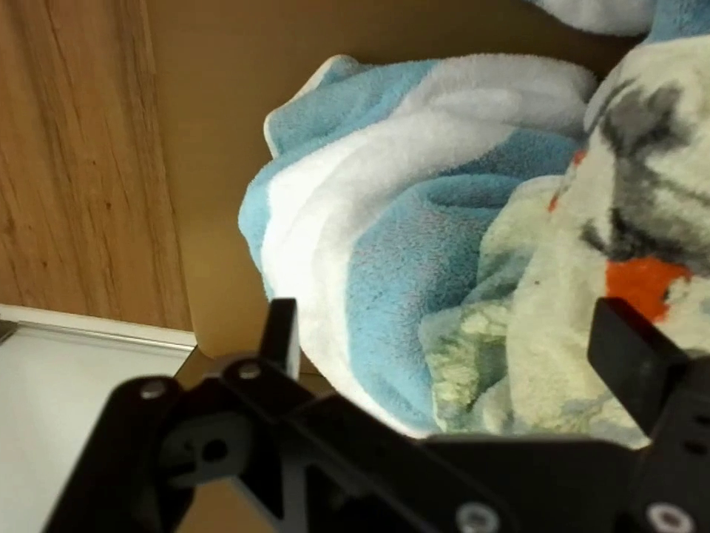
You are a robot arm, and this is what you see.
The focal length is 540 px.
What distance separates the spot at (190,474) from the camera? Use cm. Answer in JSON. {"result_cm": 11.1}
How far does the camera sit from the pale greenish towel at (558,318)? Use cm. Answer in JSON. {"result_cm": 17.6}
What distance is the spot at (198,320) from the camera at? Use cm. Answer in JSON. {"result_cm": 52.2}
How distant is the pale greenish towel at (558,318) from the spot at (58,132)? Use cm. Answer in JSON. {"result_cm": 104.5}
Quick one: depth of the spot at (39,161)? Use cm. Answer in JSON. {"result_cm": 102.5}
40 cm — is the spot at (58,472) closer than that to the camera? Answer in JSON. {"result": false}
